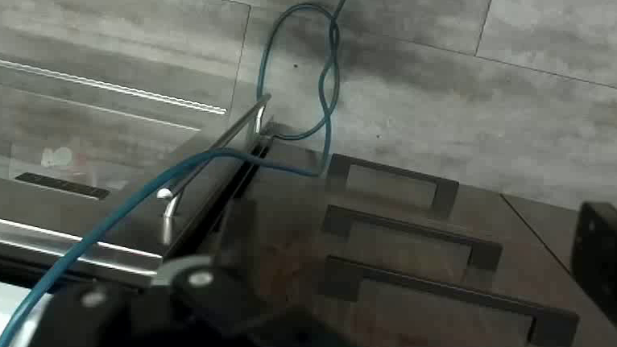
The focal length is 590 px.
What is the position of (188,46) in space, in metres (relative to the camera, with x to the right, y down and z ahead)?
(-0.255, -0.270, 1.244)

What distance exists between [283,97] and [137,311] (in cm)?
115.9

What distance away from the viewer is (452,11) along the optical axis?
3.873 ft

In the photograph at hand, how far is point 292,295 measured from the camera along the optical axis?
584mm

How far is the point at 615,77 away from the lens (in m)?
1.195

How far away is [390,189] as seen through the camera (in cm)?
100.2

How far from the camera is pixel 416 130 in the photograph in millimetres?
1252

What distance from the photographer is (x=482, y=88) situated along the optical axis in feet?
3.999

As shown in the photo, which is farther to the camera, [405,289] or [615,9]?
[615,9]

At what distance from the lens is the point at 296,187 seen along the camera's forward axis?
919mm

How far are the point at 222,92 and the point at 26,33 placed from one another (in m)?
0.441

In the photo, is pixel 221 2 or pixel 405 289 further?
pixel 221 2

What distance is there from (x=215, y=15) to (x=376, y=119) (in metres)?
0.401

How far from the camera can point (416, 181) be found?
1085 millimetres

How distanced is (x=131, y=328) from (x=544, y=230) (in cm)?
95.0

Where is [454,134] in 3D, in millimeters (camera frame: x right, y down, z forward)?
(308, -82, 1249)

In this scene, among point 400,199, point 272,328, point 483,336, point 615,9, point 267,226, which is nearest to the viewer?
point 272,328
